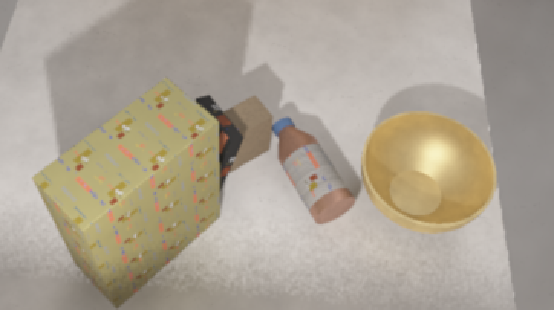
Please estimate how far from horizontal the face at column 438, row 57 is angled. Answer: 0°
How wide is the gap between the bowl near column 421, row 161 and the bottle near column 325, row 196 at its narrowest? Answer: 17 mm
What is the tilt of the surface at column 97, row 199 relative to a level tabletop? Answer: 0°
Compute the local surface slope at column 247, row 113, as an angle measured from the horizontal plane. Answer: 0°
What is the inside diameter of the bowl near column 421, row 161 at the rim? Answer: 158 mm
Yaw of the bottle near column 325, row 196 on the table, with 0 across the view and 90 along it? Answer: 62°
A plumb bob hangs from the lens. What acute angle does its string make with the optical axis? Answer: 31°
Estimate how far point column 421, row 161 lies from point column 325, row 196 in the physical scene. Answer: 168 mm
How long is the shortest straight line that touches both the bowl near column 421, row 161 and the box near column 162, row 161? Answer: 178 mm
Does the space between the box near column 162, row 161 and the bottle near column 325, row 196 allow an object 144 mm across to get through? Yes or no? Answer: No
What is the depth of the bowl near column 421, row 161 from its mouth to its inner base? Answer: 70 mm
